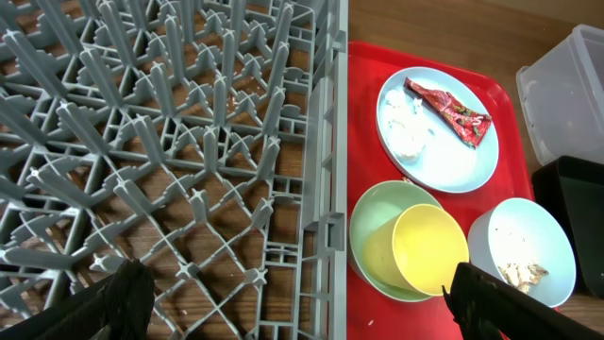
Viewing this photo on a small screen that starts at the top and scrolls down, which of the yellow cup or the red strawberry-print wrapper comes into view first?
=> The red strawberry-print wrapper.
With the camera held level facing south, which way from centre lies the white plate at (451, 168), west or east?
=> West.
